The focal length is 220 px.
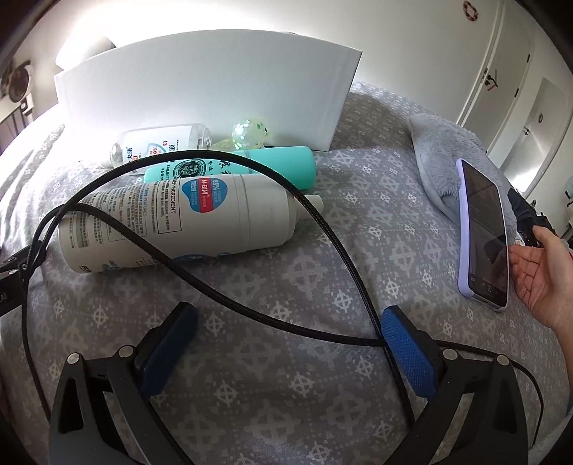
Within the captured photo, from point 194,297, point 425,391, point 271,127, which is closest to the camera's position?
point 425,391

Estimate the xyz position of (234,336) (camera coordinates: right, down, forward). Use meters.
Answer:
(-0.026, 0.054, 0.117)

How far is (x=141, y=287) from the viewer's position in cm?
12.1

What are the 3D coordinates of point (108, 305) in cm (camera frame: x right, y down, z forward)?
(-11.3, 4.3, 10.9)

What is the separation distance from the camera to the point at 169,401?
0.088 metres

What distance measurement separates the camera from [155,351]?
0.224 ft

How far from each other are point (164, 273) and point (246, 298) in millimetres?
56

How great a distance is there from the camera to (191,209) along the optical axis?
10.7 centimetres

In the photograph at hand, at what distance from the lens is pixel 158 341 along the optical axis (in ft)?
0.239

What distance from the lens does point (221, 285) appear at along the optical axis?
130 mm

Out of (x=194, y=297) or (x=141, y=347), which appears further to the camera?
(x=194, y=297)

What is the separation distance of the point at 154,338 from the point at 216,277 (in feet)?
0.203

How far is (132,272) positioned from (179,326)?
0.066 m

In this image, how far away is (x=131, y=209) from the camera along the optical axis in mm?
96

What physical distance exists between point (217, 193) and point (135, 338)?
100 mm

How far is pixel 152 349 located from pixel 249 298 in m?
0.068

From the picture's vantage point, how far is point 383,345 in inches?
4.68

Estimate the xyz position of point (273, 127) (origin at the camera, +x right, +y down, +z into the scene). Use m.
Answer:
(-0.006, -0.102, 0.181)

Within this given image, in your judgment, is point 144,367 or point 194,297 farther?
point 194,297

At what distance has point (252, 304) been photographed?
0.126 meters

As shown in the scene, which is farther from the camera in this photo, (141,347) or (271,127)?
(271,127)

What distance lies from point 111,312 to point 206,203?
3.83 inches

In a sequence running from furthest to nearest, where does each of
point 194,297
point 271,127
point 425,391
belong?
point 271,127
point 194,297
point 425,391
